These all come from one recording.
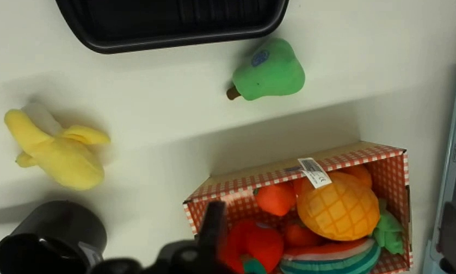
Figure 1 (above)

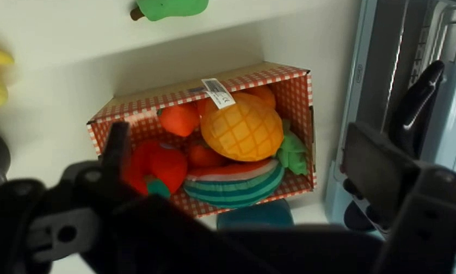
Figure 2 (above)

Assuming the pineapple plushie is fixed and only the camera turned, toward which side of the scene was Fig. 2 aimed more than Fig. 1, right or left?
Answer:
right
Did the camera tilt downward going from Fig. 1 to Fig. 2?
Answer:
yes
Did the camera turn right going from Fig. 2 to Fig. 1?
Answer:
no
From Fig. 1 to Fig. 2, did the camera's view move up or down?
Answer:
down
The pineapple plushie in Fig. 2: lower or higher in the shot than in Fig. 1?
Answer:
higher
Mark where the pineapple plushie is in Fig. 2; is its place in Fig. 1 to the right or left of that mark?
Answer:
right
